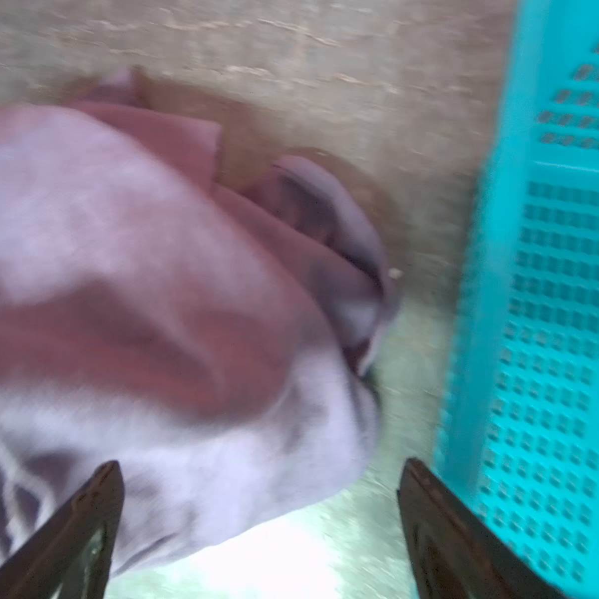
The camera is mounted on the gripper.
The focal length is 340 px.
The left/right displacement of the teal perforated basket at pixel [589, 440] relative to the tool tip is 20.1 centimeters to the right.
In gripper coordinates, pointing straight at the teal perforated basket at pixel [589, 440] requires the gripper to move down.
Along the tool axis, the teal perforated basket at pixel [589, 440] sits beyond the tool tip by 8.4 centimeters.
